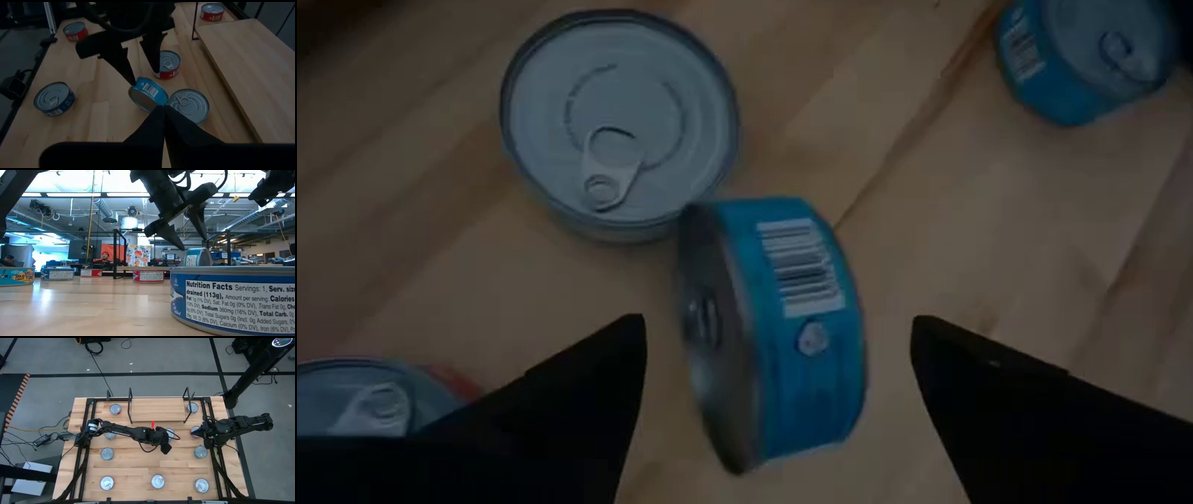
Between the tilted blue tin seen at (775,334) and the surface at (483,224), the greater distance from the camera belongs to the surface at (483,224).
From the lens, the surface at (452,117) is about 0.189m away.
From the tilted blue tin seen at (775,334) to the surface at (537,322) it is 0.108m.
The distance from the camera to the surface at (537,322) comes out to 0.182m.
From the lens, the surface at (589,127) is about 0.170m away.
